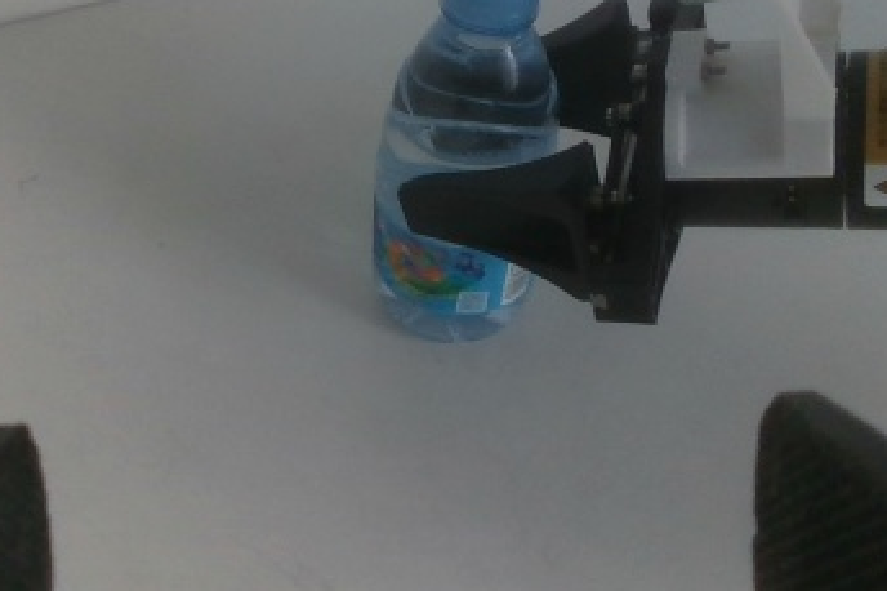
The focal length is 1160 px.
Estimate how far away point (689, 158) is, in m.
0.350
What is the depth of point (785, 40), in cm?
31.7
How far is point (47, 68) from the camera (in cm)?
58.0
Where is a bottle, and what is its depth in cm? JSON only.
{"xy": [470, 114], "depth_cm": 37.3}
